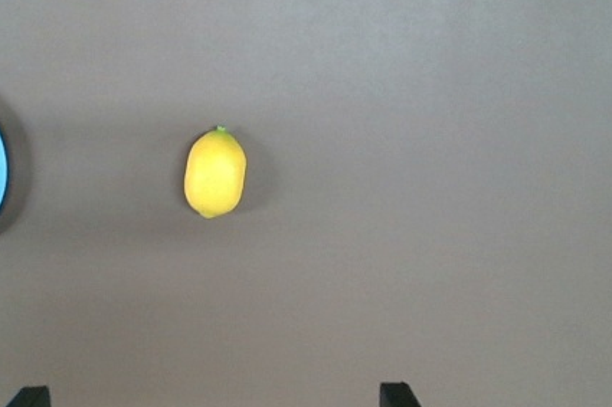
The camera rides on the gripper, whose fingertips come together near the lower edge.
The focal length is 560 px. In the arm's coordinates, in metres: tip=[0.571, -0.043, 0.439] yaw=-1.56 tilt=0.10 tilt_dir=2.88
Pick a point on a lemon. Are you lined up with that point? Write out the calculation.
Lemon: pixel (215, 171)
Going straight down, the gripper lands at: (250, 158)
Offset right in the image ≈ -0.033 m
Offset up in the image ≈ -0.003 m
Image right, in the arm's axes = (cos(yaw), sin(yaw)) = (cos(-1.56), sin(-1.56)) = (0.011, -1.000)
Image up, in the arm's axes = (-sin(yaw), cos(yaw)) = (1.000, 0.011)
Move = offset right × image right + offset up × image up = -0.033 × (0.011, -1.000) + (-0.003) × (1.000, 0.011) = (-0.003, 0.033) m
Goal = tip + move = (0.571, -0.043) + (-0.003, 0.033) = (0.568, -0.010) m
Distance to move = √((-0.003)² + 0.033²) = 0.033 m
Lined up (within 0.02 m)? 0.033 ≥ 0.02, so no
